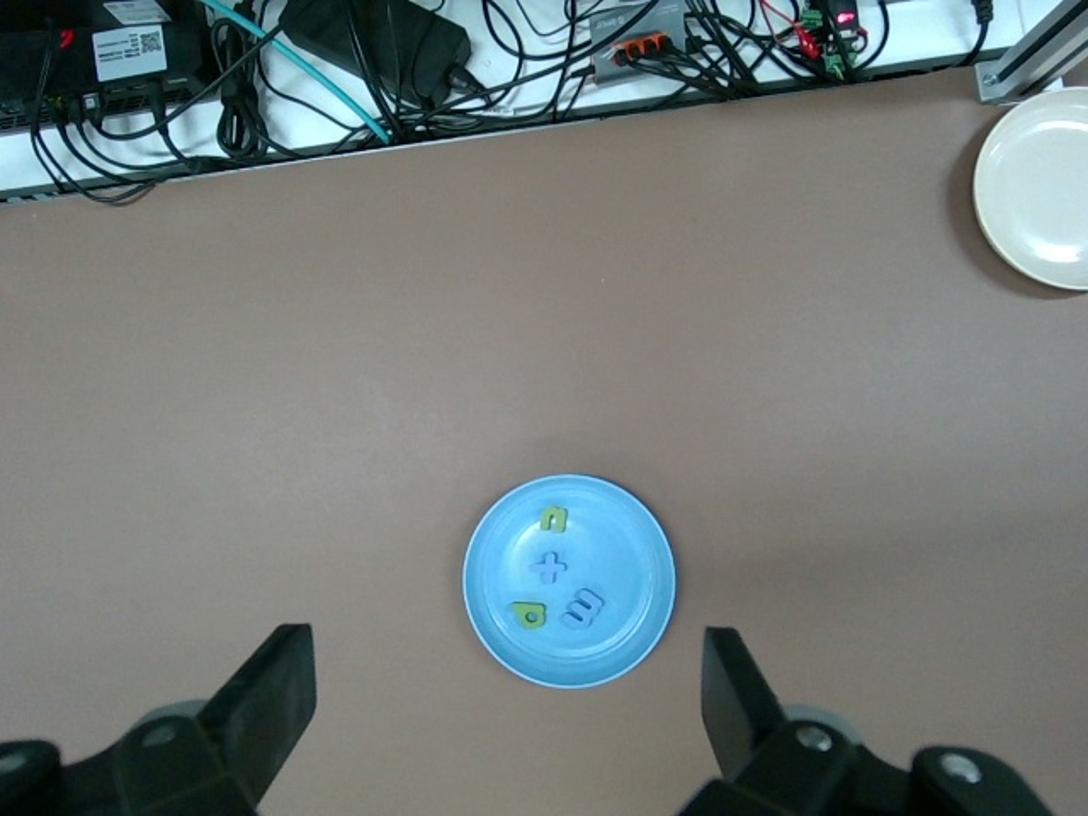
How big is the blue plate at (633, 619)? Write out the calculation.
True size ≈ 20.0 cm
Edge pixels: (569, 475), (569, 687)
Apparent size = 687 - 475 = 212 px
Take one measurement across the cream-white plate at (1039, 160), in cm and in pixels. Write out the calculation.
True size ≈ 17.9 cm
Edge pixels: (1030, 99), (1030, 277)
Apparent size = 277 - 99 = 178 px
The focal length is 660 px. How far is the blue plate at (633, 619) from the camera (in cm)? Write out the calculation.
Depth = focal length · true size / apparent size = 660 · 20.0 / 212 = 62.3 cm
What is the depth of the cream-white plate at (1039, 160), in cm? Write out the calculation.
Depth = focal length · true size / apparent size = 660 · 17.9 / 178 = 66.4 cm
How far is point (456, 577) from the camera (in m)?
0.647
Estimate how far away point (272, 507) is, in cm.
65.9
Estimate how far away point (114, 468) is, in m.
0.668
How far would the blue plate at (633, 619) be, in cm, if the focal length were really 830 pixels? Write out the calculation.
Depth = focal length · true size / apparent size = 830 · 20.0 / 212 = 78.3 cm
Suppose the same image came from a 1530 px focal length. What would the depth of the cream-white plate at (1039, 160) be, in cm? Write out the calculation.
Depth = focal length · true size / apparent size = 1530 · 17.9 / 178 = 153.9 cm
